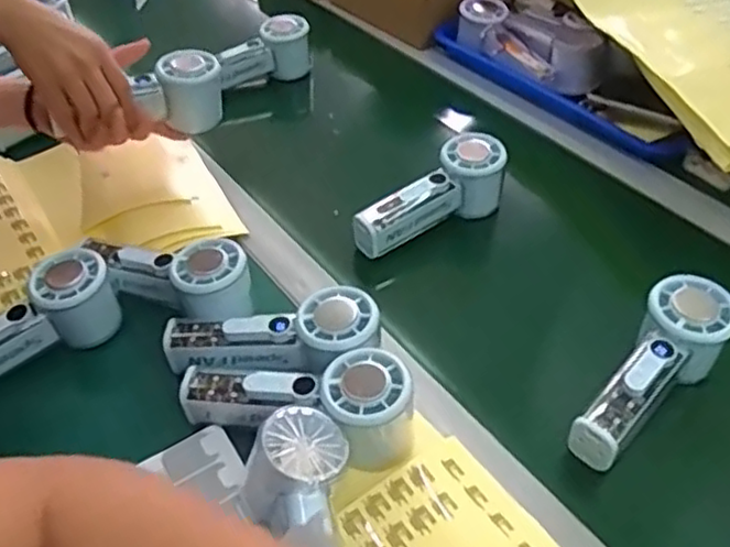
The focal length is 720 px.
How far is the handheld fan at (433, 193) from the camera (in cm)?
65.5
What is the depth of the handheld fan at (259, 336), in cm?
51.9
